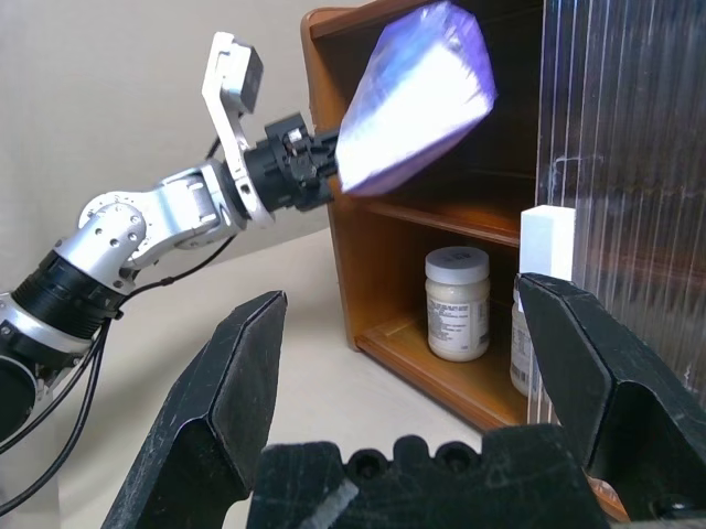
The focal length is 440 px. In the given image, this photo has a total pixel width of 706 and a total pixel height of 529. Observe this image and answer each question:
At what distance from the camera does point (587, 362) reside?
0.073 meters

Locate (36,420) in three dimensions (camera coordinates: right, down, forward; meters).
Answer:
(-0.203, 0.102, 0.278)

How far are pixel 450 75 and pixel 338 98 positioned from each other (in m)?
0.139

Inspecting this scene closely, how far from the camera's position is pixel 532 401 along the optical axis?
0.291 metres

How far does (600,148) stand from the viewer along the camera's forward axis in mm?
200

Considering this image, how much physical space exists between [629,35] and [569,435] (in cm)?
17.9

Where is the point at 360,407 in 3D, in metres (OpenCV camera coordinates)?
(0.011, 0.121, 0.366)

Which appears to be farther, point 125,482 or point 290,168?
point 290,168

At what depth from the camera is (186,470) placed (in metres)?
0.065

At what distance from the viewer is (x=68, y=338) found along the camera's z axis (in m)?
0.278

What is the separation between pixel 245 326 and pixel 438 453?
45 millimetres

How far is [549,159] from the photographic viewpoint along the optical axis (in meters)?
0.215

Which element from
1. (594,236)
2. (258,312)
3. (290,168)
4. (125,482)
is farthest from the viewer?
(290,168)

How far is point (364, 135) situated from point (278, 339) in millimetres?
186

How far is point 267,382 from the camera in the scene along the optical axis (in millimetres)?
92

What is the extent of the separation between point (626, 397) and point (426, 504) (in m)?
0.036

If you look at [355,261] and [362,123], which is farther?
[355,261]

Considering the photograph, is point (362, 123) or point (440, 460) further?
point (362, 123)

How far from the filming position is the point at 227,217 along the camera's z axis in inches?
12.02

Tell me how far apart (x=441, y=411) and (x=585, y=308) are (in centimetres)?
29.7

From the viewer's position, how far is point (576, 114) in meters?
0.200

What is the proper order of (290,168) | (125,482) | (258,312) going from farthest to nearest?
(290,168) → (258,312) → (125,482)

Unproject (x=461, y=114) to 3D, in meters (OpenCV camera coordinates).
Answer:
(0.064, -0.084, 0.239)
